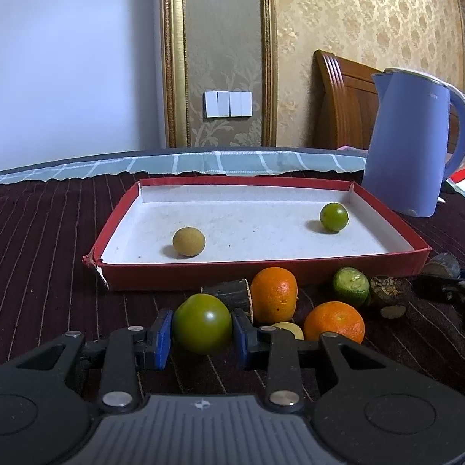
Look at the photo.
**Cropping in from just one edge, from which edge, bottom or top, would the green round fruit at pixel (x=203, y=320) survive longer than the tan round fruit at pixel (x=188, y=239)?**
top

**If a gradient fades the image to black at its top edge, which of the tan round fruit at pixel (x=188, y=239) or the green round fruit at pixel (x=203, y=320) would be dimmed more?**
the tan round fruit

